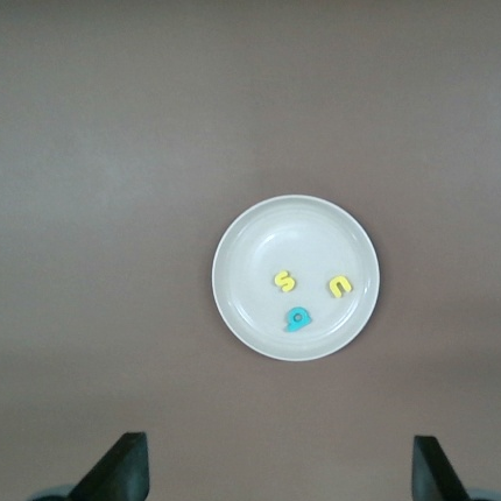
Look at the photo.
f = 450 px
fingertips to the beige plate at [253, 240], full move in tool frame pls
5.8 cm to the left, 6.4 cm up, 39.0 cm forward
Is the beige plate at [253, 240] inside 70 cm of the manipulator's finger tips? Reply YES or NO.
YES
